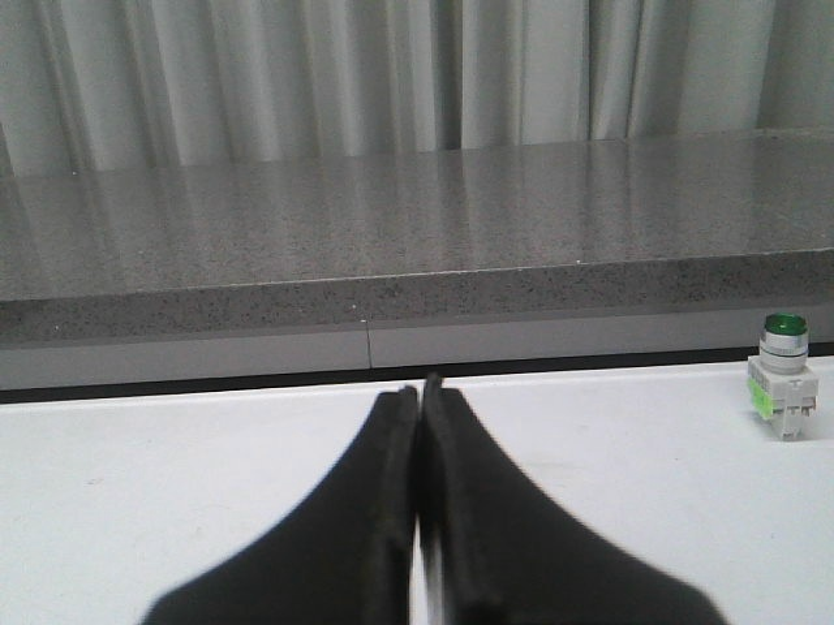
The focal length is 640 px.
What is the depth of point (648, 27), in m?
1.05
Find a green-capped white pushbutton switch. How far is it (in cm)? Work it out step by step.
Location: (783, 384)
Opposite edges: (783, 313), (783, 438)
Apparent span = 438 - 313 = 125 px
True span ≈ 8.4 cm
Depth = focal length × true span / apparent span = 640 × 8.4 / 125 = 43.0 cm
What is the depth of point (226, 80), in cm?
111.2
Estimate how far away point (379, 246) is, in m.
0.59
